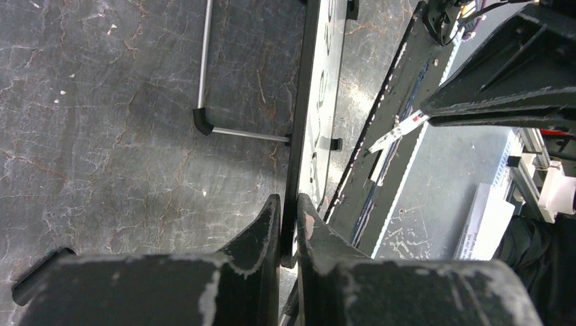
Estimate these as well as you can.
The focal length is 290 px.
Taking depth into account, the spot at (4, 168) and the spot at (89, 214) are 0.059 meters apart.
The distance between the lens and the spot at (89, 214) is 0.224 meters.
Between the spot at (504, 36) and the spot at (165, 32), the one that lies farther from the camera is the spot at (165, 32).
Measured from the camera, the spot at (4, 168) is 0.192 meters away.
From the viewpoint of this photo, the spot at (426, 21) is 0.442 meters away.
Of the spot at (517, 84) and the spot at (332, 276), the lower depth value goes to the spot at (332, 276).
Measured in 3D, the distance from the spot at (504, 36) to the spot at (332, 276) is 0.230 meters.
Measured point to point, the spot at (165, 32) and the spot at (517, 84) are 0.257 meters apart.
